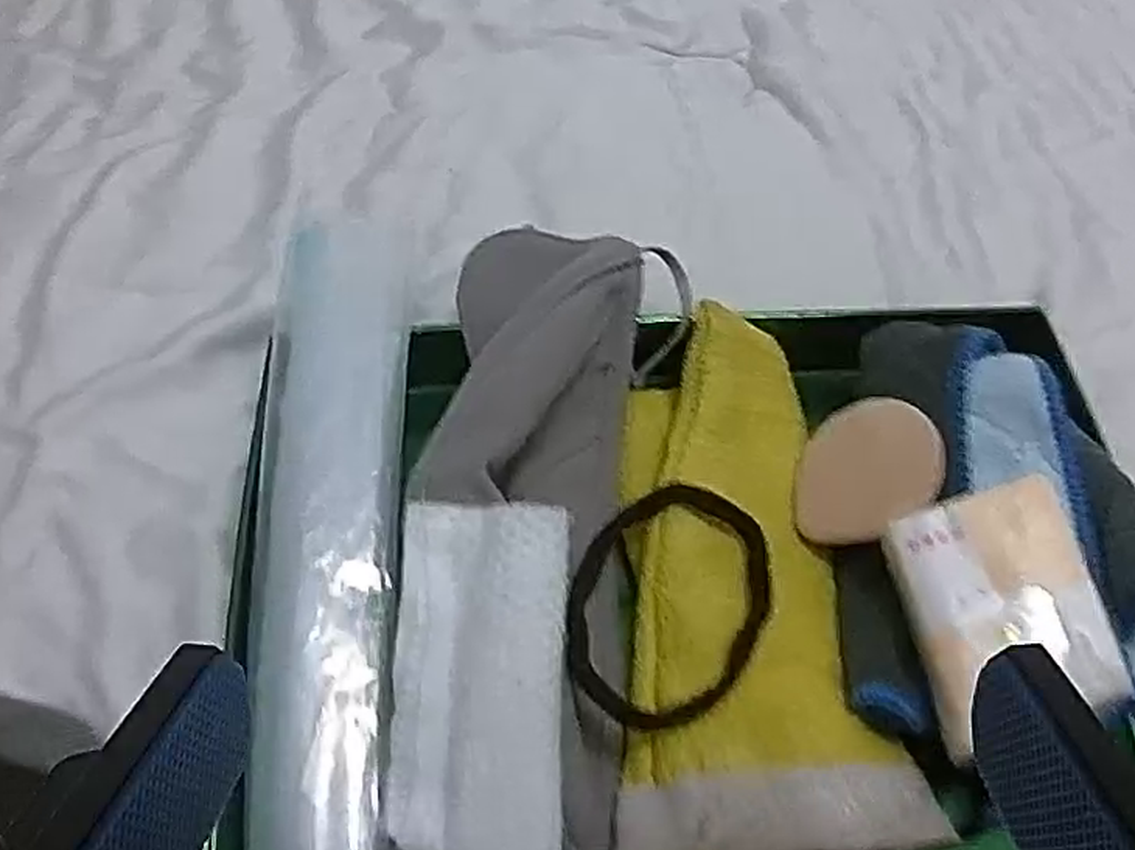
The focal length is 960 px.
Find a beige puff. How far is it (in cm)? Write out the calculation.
Location: (868, 473)
Edge pixels: (796, 472), (942, 472)
Size in the image = 942 - 796 = 146 px
Actual size ≈ 4.2 cm
Depth = focal length × actual size / size in the image = 960 × 4.2 / 146 = 27.6 cm
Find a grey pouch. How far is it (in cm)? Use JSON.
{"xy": [532, 406], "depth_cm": 26.1}
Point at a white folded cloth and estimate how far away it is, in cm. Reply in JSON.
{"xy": [478, 682], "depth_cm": 21.3}
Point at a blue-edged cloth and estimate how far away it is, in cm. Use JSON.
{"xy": [1025, 418], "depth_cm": 26.3}
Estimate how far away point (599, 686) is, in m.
0.220
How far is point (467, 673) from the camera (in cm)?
21.4
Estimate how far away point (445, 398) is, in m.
0.301
